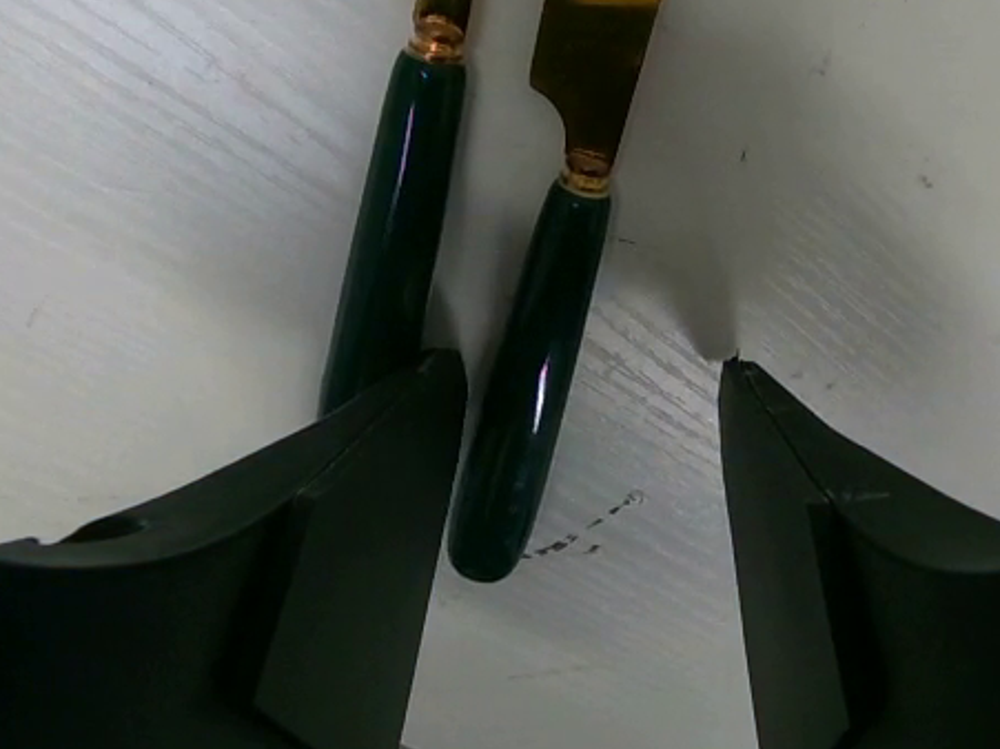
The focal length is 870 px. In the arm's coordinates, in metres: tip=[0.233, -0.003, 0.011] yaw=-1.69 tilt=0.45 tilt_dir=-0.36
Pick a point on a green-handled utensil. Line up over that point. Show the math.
Green-handled utensil: at (409, 173)
Where the gripper would land: (583, 373)
Error right in the picture: about -0.026 m
Error up in the picture: about 0.038 m
Picture right, in the arm's axes = (cos(yaw), sin(yaw)) = (cos(-1.69), sin(-1.69)) = (-0.119, -0.993)
Picture up, in the arm's axes = (-sin(yaw), cos(yaw)) = (0.993, -0.119)
Move = error right * picture right + error up * picture up = -0.026 * (-0.119, -0.993) + 0.038 * (0.993, -0.119) = (0.041, 0.021) m
New position = tip + move = (0.233, -0.003) + (0.041, 0.021) = (0.274, 0.018) m
Length of the move = sqrt(0.041^2 + 0.021^2) = 0.046 m
Lined up to begin with (within 0.02 m)? 0.046 >= 0.02, so no
